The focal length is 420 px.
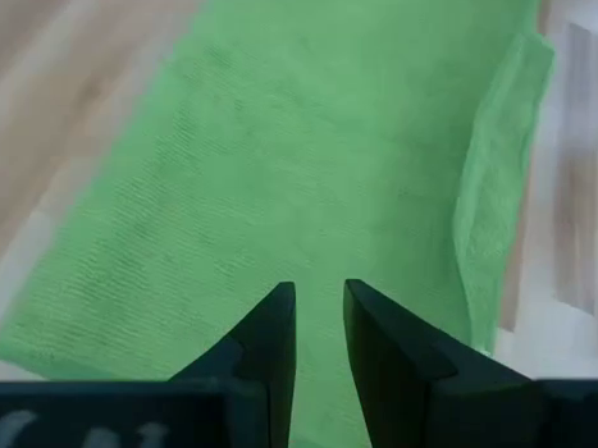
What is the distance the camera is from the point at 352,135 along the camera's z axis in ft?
0.73

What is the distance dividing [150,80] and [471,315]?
19.6cm

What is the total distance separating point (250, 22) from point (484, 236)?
17.5 centimetres

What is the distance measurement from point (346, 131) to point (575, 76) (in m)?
0.19

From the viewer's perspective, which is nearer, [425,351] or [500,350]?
[425,351]

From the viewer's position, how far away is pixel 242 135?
20.5 cm

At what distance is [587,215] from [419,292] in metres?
0.13

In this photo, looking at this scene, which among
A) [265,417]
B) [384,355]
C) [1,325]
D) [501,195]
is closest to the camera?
[265,417]

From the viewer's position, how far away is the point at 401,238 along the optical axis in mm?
207

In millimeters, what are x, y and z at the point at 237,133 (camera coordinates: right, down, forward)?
(-31, -45, 205)

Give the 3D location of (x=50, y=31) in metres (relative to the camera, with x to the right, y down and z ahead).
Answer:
(-0.123, -0.096, 0.199)

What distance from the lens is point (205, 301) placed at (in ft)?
0.56

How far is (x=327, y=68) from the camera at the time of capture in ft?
0.78

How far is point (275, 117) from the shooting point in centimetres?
21.4

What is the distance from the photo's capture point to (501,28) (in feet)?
0.95

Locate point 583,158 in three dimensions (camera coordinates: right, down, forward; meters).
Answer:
(0.179, -0.042, 0.268)

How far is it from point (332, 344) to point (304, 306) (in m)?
0.02

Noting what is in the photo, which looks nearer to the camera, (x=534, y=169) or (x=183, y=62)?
(x=183, y=62)

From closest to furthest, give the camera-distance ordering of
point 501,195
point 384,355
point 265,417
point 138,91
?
1. point 265,417
2. point 384,355
3. point 138,91
4. point 501,195

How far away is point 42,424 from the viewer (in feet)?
0.11

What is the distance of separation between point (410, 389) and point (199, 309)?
119mm

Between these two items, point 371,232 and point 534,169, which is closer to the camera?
point 371,232

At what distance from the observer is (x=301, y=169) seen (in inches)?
8.14
